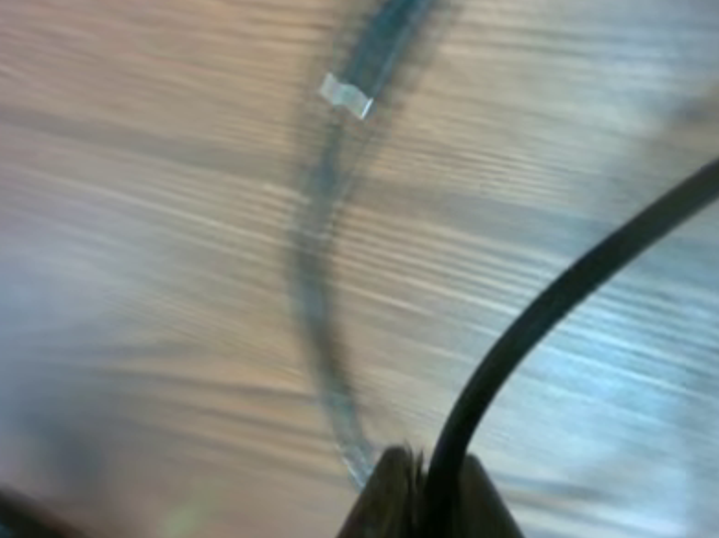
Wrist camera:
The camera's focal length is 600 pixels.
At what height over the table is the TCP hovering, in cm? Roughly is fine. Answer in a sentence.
The tool tip's height over the table is 9 centimetres.
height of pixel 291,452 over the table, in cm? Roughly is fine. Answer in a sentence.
Pixel 291,452 is 0 centimetres above the table.
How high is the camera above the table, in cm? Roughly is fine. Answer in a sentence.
The camera is 15 centimetres above the table.
